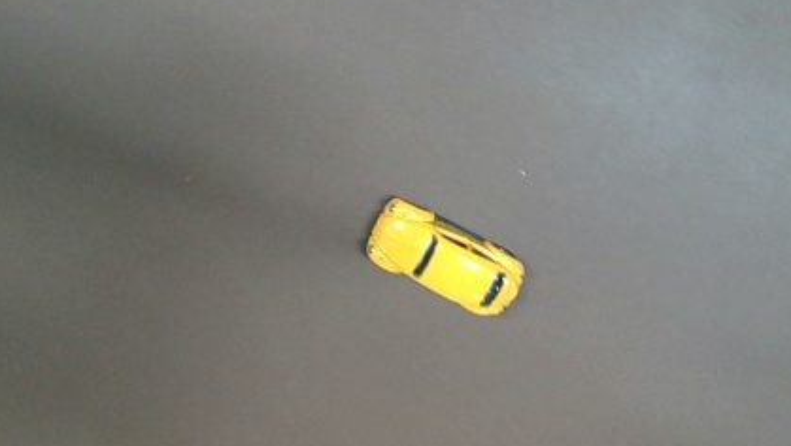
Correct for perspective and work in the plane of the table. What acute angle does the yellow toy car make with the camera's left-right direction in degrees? 26
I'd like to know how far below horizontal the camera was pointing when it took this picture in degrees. 77
